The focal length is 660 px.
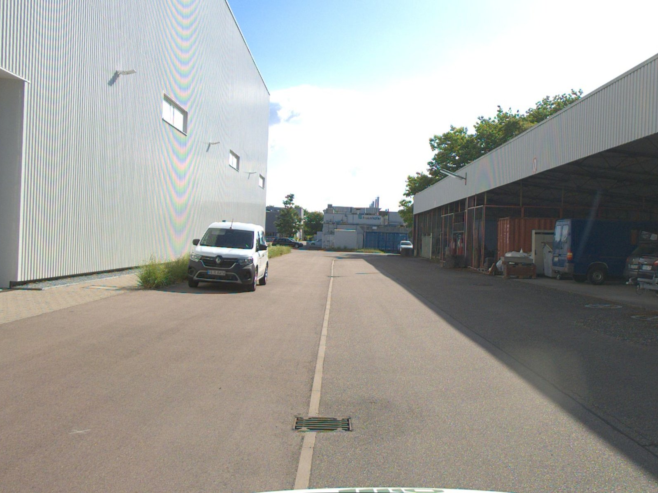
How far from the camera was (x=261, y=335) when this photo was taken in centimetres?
1066

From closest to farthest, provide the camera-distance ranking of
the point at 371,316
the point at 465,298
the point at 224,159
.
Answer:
the point at 371,316, the point at 465,298, the point at 224,159

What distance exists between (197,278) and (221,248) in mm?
1099

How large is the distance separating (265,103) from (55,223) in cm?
4537

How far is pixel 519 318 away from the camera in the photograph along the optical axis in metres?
13.0

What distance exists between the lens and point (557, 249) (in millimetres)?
25005

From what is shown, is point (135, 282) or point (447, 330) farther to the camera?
point (135, 282)

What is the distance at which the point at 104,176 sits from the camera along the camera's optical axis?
65.7 feet

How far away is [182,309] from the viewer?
13238 millimetres

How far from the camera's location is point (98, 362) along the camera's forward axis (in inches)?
306

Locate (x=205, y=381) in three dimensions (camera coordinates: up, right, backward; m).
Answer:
(-1.37, -1.31, -7.12)

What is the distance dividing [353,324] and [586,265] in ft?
47.1

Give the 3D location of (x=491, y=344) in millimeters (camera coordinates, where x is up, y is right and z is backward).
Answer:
(-1374, 2405, -9734)

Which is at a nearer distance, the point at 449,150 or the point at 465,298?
the point at 465,298

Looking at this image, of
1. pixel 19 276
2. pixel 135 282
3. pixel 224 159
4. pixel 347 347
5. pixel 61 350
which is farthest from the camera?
pixel 224 159

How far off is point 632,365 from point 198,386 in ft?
17.2

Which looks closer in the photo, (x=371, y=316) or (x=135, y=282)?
(x=371, y=316)

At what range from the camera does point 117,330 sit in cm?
1017

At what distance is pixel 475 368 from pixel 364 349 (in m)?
2.03

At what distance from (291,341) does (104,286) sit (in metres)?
8.57

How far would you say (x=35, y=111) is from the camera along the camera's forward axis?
15390mm

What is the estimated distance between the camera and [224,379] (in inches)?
286

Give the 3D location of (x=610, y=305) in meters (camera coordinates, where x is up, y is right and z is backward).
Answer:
(-1.34, 6.65, -15.47)
